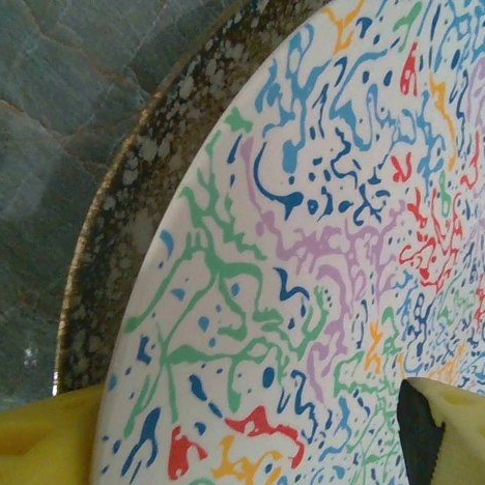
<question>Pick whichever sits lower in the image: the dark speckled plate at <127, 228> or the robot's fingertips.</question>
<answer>the robot's fingertips</answer>
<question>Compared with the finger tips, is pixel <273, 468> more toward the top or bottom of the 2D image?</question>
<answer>bottom</answer>
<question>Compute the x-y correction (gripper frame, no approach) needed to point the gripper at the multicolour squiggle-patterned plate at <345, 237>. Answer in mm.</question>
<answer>right by 24 millimeters, up by 23 millimeters</answer>
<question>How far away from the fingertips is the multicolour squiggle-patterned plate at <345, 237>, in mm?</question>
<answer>about 53 millimeters</answer>
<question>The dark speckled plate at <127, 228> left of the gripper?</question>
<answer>yes</answer>
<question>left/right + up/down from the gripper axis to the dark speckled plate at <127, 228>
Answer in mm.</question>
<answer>left by 30 millimeters, up by 37 millimeters</answer>
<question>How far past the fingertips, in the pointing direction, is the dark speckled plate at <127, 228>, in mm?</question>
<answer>about 13 millimeters</answer>
